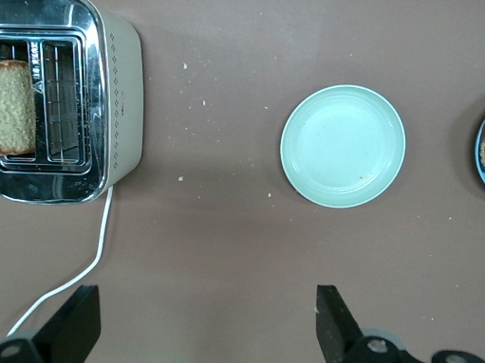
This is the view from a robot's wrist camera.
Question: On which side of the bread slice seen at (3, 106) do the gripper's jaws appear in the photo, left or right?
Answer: right

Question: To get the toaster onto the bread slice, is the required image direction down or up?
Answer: down

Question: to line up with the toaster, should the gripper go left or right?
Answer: left

